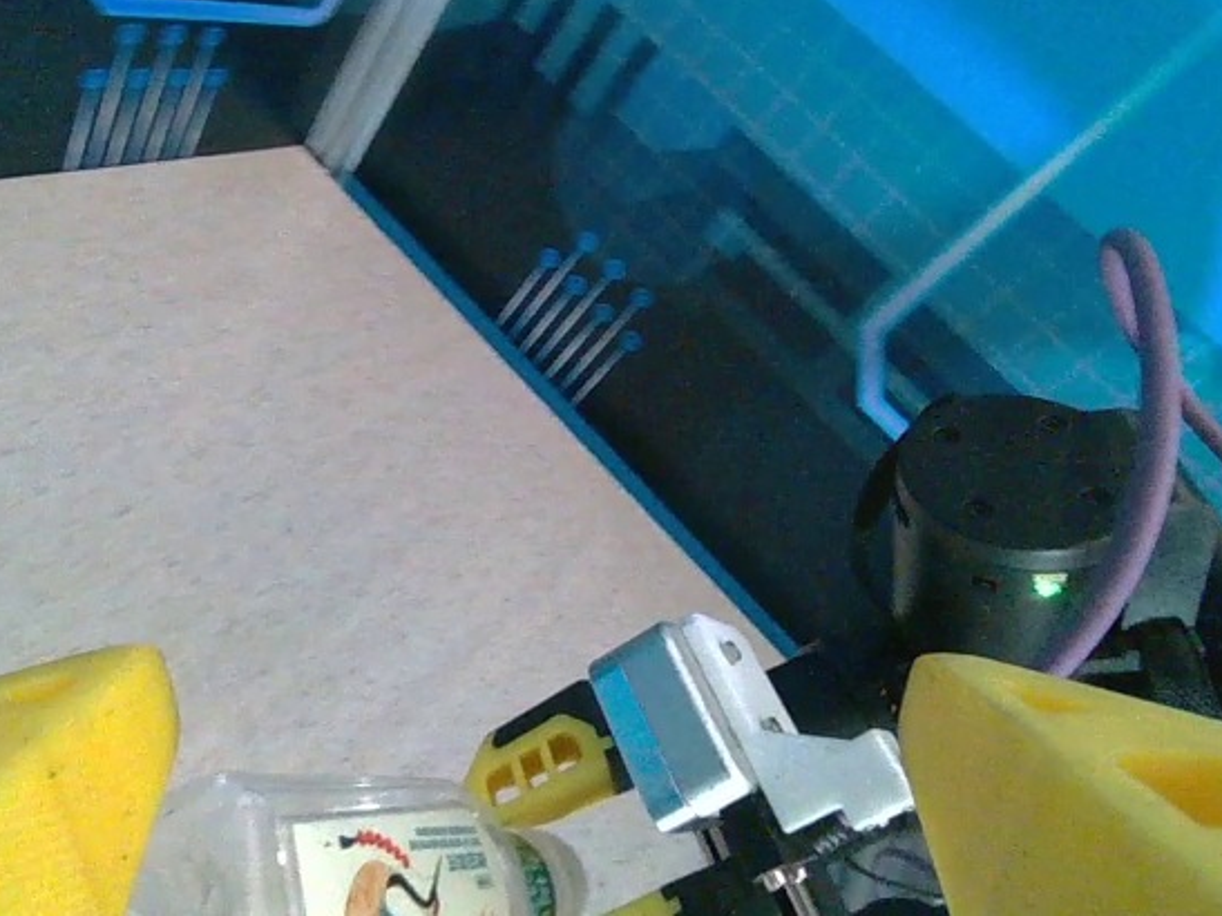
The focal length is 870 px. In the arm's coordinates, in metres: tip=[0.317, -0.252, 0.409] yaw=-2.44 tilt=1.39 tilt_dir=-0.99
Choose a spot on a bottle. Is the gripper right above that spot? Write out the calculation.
Bottle: at (367, 861)
Where the gripper would land: below the image
Offset right in the image ~ 0.034 m
Offset up in the image ~ 0.033 m
Image right, in the arm's axes = (cos(yaw), sin(yaw)) = (cos(-2.44), sin(-2.44)) = (-0.764, -0.645)
Image up, in the arm's axes = (-sin(yaw), cos(yaw)) = (0.645, -0.764)
Move = offset right * image right + offset up * image up = 0.034 * (-0.764, -0.645) + 0.033 * (0.645, -0.764) = (-0.005, -0.047) m
New position = tip + move = (0.317, -0.252) + (-0.005, -0.047) = (0.312, -0.299) m
Length of the move = sqrt((-0.005)**2 + (-0.047)**2) = 0.047 m
Lined up (within 0.02 m)? 0.047 >= 0.02, so no
